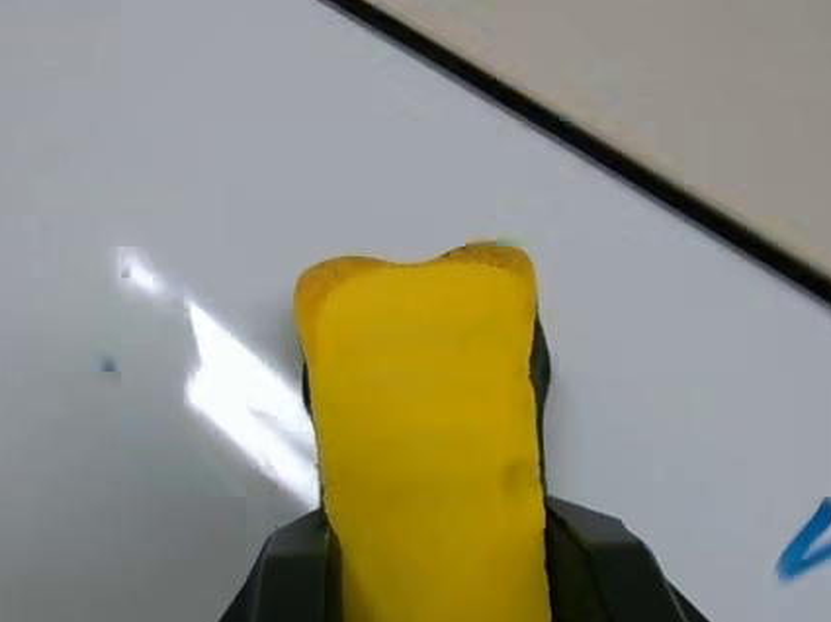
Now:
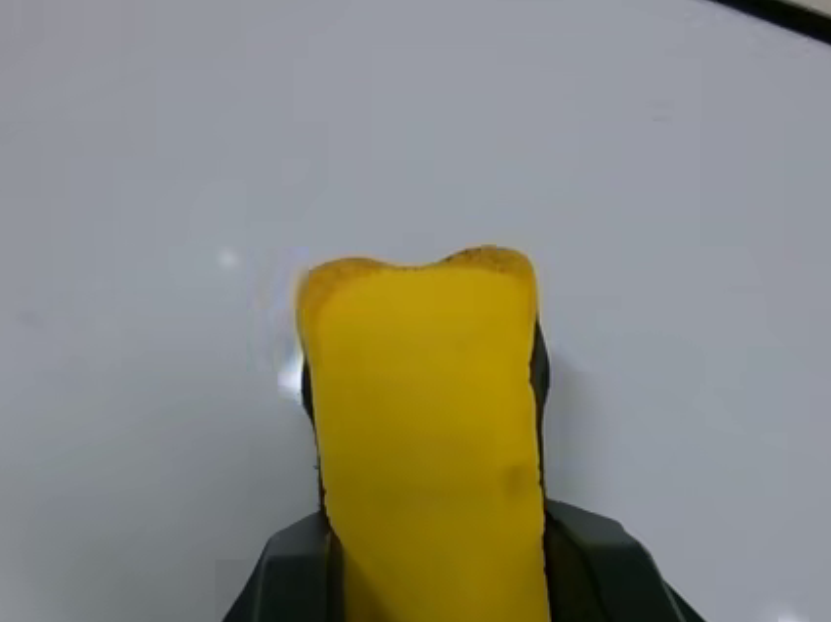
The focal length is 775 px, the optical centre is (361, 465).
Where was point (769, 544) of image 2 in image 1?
out of view
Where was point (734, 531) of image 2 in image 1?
out of view
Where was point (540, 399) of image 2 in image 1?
on the gripper
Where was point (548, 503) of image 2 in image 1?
on the gripper
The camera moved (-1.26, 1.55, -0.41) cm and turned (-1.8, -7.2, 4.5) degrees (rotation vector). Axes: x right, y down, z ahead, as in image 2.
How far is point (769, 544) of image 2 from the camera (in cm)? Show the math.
In image 1: out of view, so can't triangulate
Depth by eye ~ 11.3 cm
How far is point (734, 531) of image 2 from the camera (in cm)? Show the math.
In image 1: out of view, so can't triangulate
Depth by eye ~ 11.4 cm
